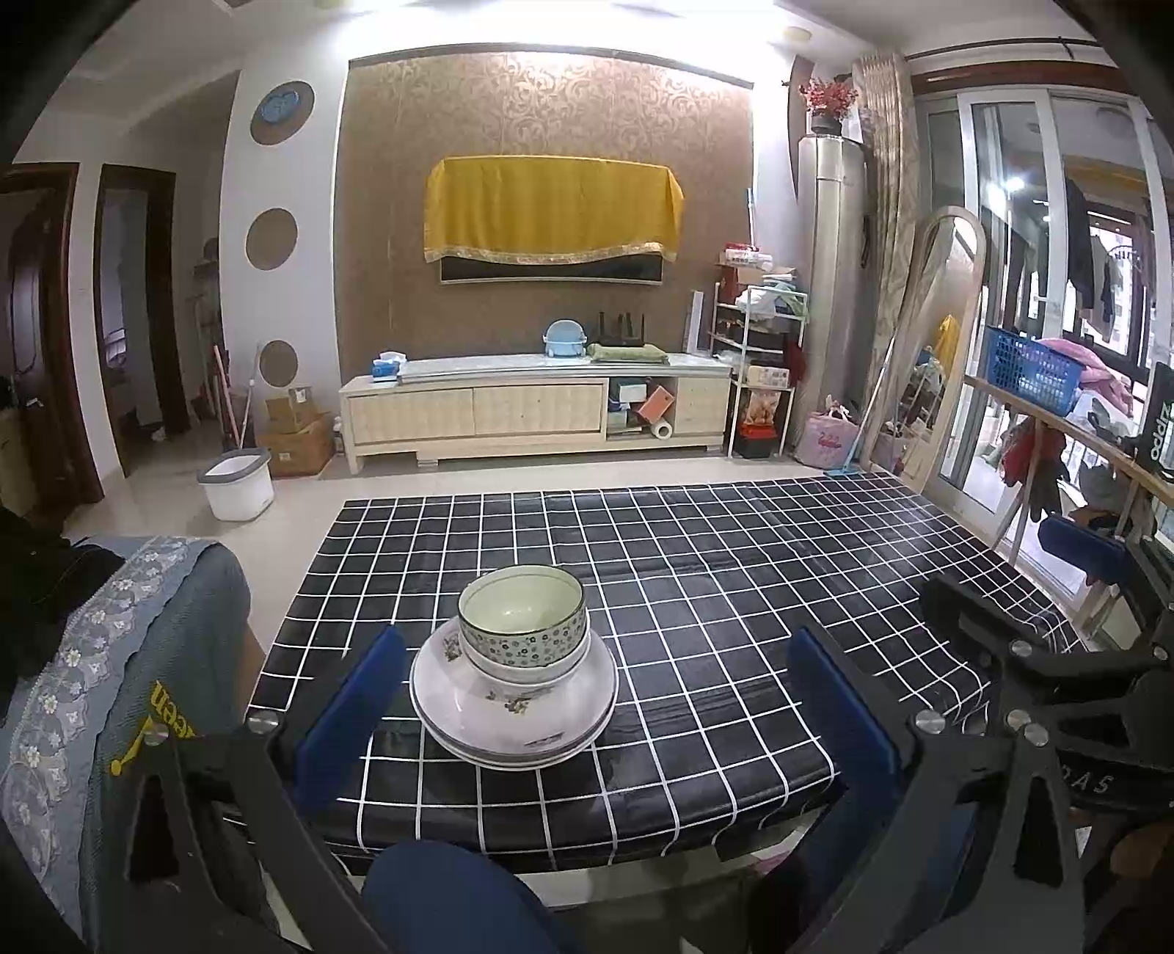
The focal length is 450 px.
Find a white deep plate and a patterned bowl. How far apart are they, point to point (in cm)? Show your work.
White deep plate: at (454, 700), depth ≈ 30.3 cm
Patterned bowl: at (523, 614), depth ≈ 29.6 cm
Offset across the image ≈ 9.5 cm
Depth offset = 30.3 − 29.6 = 0.7 cm
Straight-line distance = √(offset across the image² + depth offset²) = √(9.5² + 0.7²) = 9.5 cm
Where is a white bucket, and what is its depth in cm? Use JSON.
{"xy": [238, 485], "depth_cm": 119.2}
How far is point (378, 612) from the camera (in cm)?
42.3
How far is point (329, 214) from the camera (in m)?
1.42
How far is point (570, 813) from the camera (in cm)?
25.1
